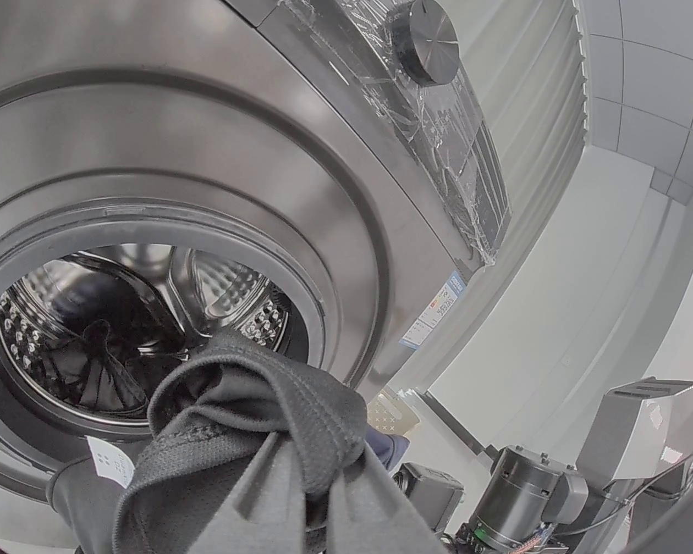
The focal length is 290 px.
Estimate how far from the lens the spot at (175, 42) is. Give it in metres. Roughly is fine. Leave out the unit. 0.1
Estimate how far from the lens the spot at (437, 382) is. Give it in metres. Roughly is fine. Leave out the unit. 2.4
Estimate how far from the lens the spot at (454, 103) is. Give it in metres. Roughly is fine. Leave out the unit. 0.2
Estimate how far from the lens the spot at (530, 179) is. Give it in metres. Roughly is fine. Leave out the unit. 1.7
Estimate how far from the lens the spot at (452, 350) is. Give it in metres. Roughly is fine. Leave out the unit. 2.4
